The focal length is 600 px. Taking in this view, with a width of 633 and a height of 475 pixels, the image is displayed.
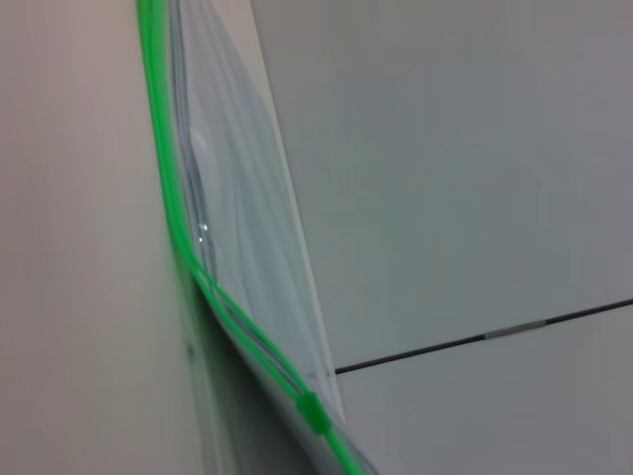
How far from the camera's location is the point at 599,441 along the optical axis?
41.7 centimetres

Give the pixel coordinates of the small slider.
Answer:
(314, 412)

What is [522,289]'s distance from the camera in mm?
441

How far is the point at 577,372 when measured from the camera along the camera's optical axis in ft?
1.39

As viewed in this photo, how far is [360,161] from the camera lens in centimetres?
48.3

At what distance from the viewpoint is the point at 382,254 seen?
467 mm

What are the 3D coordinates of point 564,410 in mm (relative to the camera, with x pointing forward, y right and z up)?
(423, 168, -120)

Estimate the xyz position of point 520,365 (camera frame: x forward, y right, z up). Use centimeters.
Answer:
(43.3, 14.2, -9.1)

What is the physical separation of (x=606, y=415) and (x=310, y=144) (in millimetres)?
297

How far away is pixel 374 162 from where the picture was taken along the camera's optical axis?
0.48 meters

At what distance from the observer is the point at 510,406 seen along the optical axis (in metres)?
0.43

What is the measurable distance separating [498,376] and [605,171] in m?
0.17

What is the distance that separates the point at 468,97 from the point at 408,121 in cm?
4.9

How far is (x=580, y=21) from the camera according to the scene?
18.22 inches

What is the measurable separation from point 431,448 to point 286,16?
0.37 m
